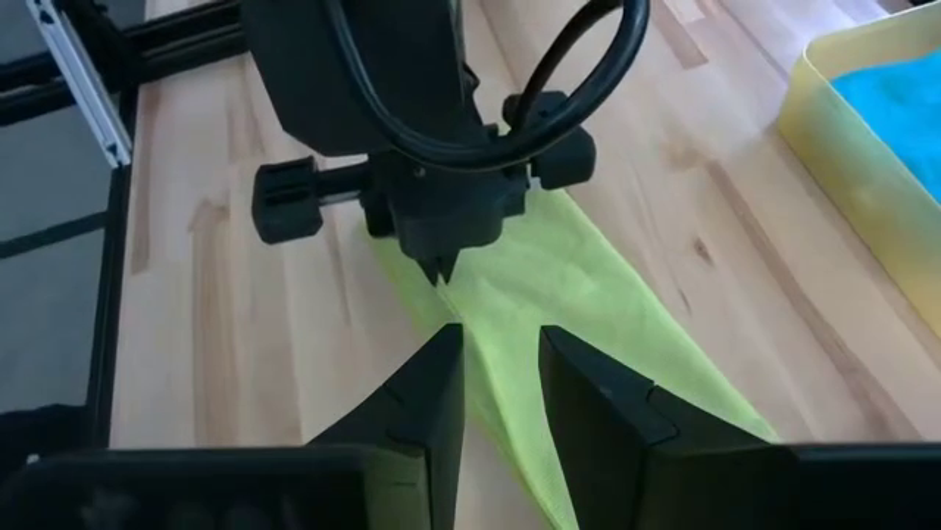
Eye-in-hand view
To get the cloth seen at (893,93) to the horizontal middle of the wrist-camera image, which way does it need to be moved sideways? Left
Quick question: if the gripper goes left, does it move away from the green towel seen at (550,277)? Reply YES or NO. YES
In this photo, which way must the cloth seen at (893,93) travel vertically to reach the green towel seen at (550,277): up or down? Down
